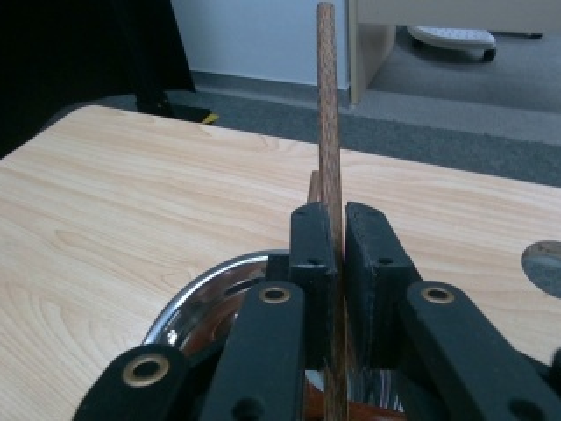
Q1. Depth to the shiny round steel bowl at <204, 307>, please. A rough figure will do. Spell it out.
A1. Twenty-two centimetres.

Q2. Between the spot at <407, 39> and the spot at <497, 292>, which is nearer the lens?
A2. The spot at <497, 292>.

Q3. Estimate how far the shiny round steel bowl at <204, 307> lies from the spot at <205, 200> in the physical scene. A rough figure will do. Spell it out.
A3. Fourteen centimetres.

